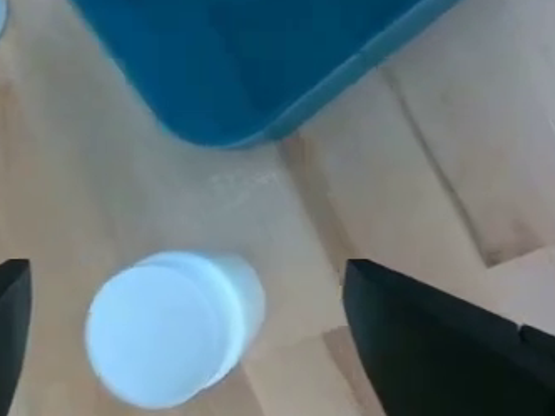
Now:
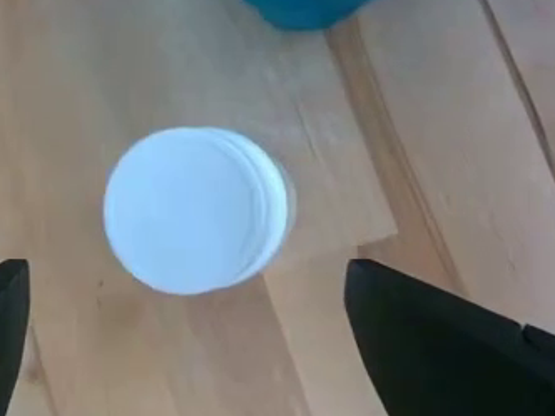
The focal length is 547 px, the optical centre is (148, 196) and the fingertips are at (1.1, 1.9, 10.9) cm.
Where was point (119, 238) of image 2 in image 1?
[103, 362]
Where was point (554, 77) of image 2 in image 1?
[474, 168]
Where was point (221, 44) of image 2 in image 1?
[183, 165]
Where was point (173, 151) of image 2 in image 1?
[143, 286]
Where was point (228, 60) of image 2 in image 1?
[190, 178]
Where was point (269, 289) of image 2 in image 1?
[248, 374]
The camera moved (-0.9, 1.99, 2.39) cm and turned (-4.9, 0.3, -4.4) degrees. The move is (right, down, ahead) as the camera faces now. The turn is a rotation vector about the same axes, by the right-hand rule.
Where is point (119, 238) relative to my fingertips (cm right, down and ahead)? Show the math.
Same point in image 1: (103, 362)
Lens distortion: small
Without the rotation = (103, 362) rotated by (4.9, -0.3, 4.4) degrees = (91, 308)
Disparity in y = 308 − 238 = 70 px
Pixels from centre = 308 − 196 = 112 px
Depth = (focal length × move down − pixels from centre × move ahead) ÷ disparity = (547 × 1.99 − 112 × 2.39) ÷ 70 = (1088.53 − 267.68) ÷ 70 = 820.85 ÷ 70 = 11.7 cm
Right of the camera = (x − centre x) × depth ÷ focal length = (119 − 148) × 11.7 ÷ 547 = -0.6 cm
Down from the camera = (y − centre y) × depth ÷ focal length = (238 − 196) × 11.7 ÷ 547 = 0.9 cm
From the fingertips = (right, down, depth) − fingertips = (-0.6, 0.9, 11.7) − (1.1, 1.9, 10.9) = (-1.7, -1.0, 0.8) cm
Is that point where the fingertips would close? maybe
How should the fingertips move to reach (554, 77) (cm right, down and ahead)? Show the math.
Same point in image 1: (474, 168)
Lens distortion: small
Without the rotation = (474, 168) rotated by (4.9, -0.3, 4.4) degrees = (475, 146)
Disparity in x = 475 − 554 = -79 px
Pixels from centre = 475 − 148 = 327 px
Depth = (focal length × move right − pixels from centre × move ahead) ÷ disparity = (547 × (-0.9) − 327 × 2.39) ÷ (-79) = (-492.3 − 781.53) ÷ (-79) = -1273.83 ÷ (-79) = 16.1 cm
Right of the camera ≈ 12.1 cm
Down from the camera ≈ -3.6 cm
From the fingertips = (right, down, depth) − fingertips = (12.1, -3.6, 16.1) − (1.1, 1.9, 10.9) = (11.0, -5.5, 5.2) cm
Is that point where the fingertips would close? no
